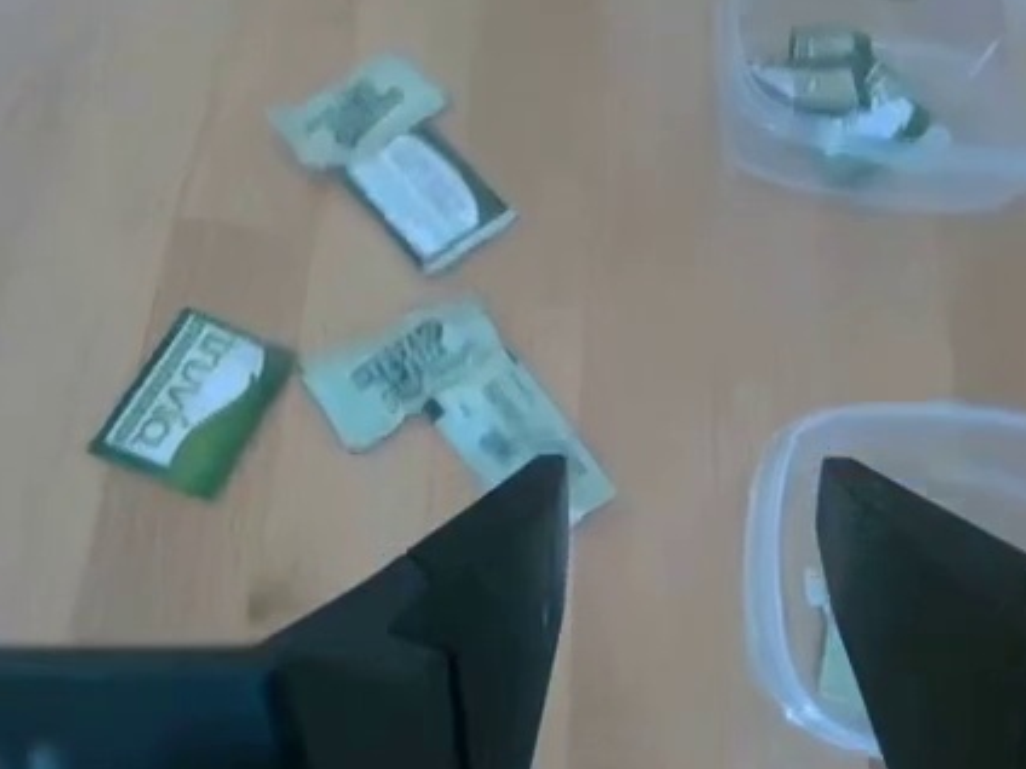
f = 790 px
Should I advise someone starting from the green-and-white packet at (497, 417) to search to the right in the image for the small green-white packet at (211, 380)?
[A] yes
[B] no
[B] no

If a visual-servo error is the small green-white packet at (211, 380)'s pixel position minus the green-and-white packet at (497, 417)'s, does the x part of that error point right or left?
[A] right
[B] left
[B] left

